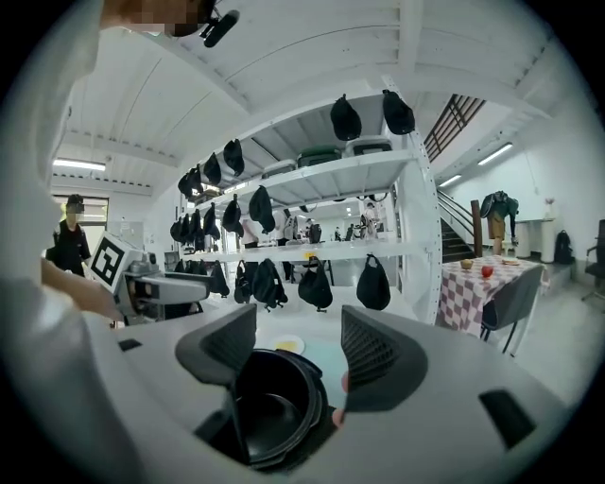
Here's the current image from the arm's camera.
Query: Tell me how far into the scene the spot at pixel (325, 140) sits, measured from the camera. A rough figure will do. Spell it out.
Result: forty inches
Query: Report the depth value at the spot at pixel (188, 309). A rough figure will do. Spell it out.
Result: eight inches
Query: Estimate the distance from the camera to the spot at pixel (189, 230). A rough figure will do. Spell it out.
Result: thirty-nine inches
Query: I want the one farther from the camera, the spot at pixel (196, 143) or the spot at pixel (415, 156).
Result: the spot at pixel (196, 143)
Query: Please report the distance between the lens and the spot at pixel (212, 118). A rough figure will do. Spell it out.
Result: fifty-six inches
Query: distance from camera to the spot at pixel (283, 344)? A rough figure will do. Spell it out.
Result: twenty inches
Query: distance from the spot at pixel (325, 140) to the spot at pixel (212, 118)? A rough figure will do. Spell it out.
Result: sixty-seven inches
